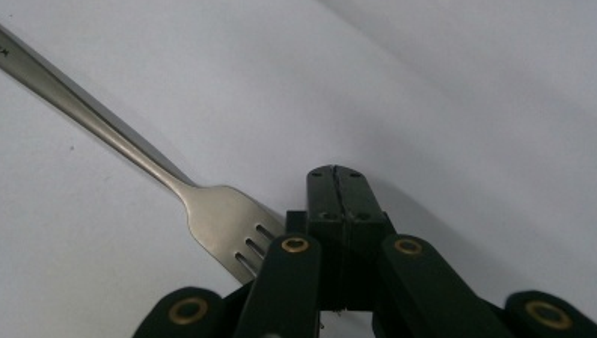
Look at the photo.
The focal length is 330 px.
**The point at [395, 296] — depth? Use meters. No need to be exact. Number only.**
0.06

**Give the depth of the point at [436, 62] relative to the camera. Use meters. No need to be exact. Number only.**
0.12

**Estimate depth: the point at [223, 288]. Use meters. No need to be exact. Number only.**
0.11

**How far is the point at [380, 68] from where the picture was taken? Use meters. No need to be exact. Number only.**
0.12

